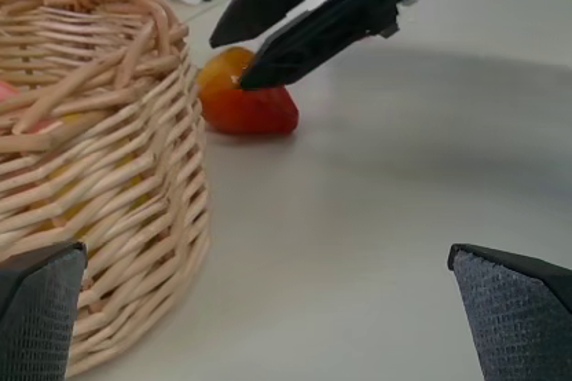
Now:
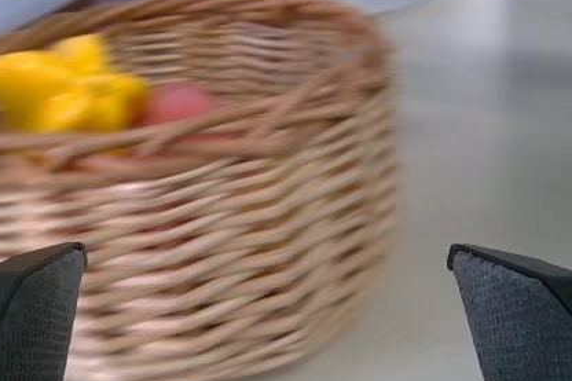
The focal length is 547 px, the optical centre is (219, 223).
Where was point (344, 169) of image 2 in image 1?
[131, 158]
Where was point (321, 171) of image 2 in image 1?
[104, 162]
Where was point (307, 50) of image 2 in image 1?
[114, 34]
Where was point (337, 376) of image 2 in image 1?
[158, 366]
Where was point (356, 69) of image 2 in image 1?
[136, 54]
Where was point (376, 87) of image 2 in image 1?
[161, 71]
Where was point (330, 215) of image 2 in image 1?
[124, 206]
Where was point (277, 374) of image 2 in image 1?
[97, 374]
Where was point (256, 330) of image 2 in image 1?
hidden
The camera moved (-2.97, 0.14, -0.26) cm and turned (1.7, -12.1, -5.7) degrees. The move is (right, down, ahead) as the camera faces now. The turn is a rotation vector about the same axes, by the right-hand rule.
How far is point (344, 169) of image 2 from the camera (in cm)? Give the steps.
Match in image 1: (131, 158)
Lens distortion: small
Without the rotation = (131, 158) rotated by (-1.7, 12.1, 5.7) degrees = (253, 172)
Parallax in x = 253 - 344 = -91 px
Pixels from centre = 253 - 219 = 34 px
Depth = (focal length * move right - pixels from centre * move ahead) / parallax = (547 * (-2.97) - 34 * (-0.26)) / (-91) = (-1624.59 - (-8.84)) / (-91) = -1615.75 / (-91) = 17.8 cm
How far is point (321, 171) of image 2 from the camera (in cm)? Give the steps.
Match in image 1: (104, 162)
Lens distortion: small
Without the rotation = (104, 162) rotated by (-1.7, 12.1, 5.7) degrees = (227, 174)
Parallax in x = 227 - 321 = -94 px
Pixels from centre = 227 - 219 = 8 px
Depth = (focal length * move right - pixels from centre * move ahead) / parallax = (547 * (-2.97) - 8 * (-0.26)) / (-94) = (-1624.59 - (-2.08)) / (-94) = -1622.51 / (-94) = 17.3 cm
